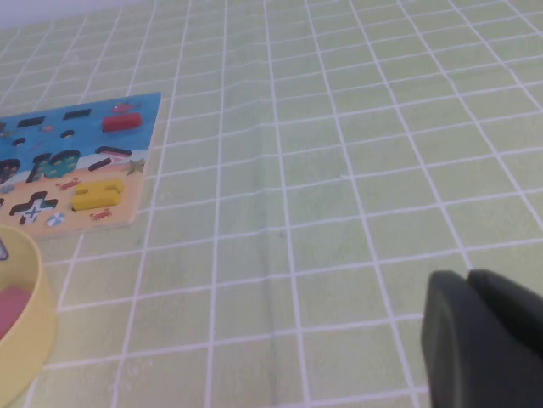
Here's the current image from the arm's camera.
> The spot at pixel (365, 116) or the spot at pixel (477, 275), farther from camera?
the spot at pixel (365, 116)
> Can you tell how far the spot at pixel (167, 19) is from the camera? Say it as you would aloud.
twenty-five inches
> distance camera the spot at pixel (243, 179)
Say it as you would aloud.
fifteen inches
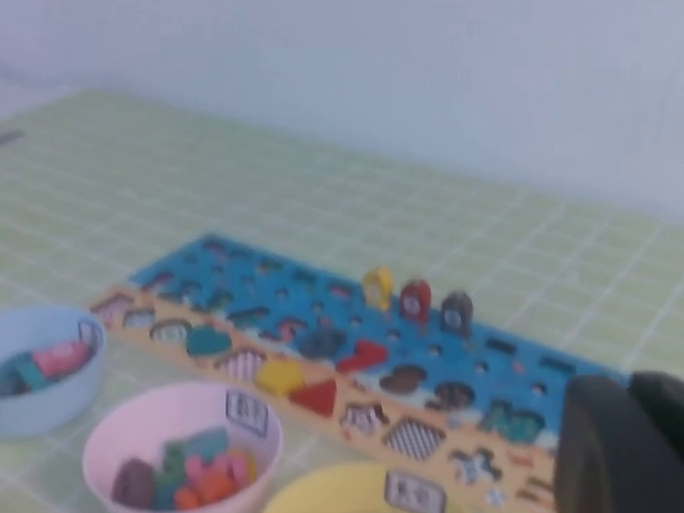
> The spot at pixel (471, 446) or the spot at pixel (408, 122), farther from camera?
the spot at pixel (408, 122)
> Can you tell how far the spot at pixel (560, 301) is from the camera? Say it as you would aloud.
twenty-eight inches
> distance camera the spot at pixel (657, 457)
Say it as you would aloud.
four inches
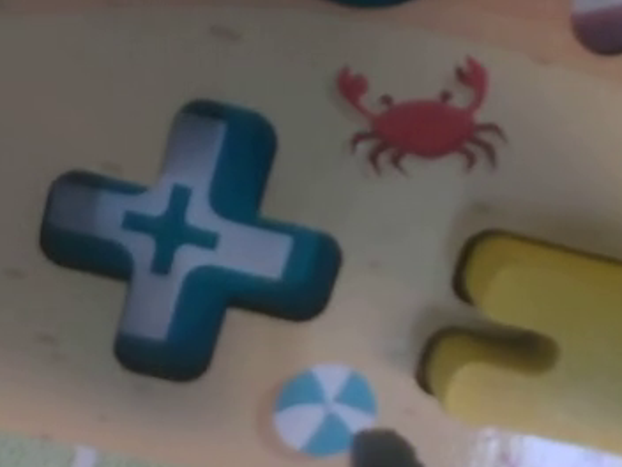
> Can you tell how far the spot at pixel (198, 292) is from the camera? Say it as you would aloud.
five inches
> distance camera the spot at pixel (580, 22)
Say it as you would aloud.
five inches
